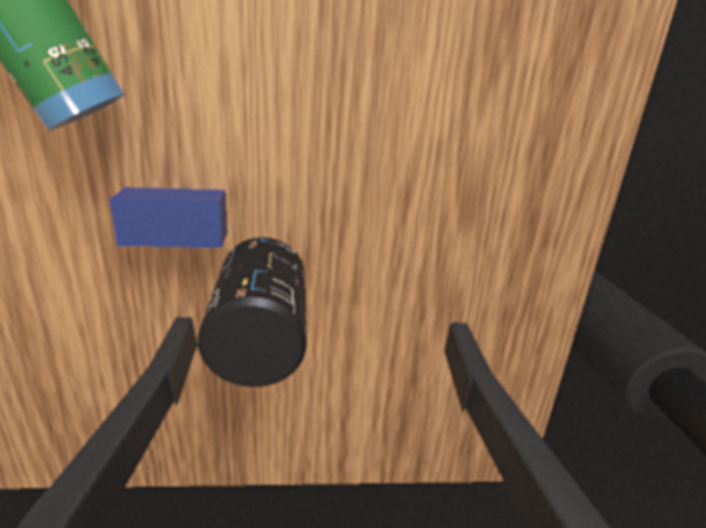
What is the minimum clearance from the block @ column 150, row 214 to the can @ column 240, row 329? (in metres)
0.012
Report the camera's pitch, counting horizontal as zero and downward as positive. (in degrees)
63
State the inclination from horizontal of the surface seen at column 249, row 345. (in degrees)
0
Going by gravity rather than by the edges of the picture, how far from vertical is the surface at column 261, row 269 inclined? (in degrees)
0
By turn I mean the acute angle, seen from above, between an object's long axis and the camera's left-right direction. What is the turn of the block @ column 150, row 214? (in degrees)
4
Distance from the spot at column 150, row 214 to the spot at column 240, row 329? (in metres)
0.120
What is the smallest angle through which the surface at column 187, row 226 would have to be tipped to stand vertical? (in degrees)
90
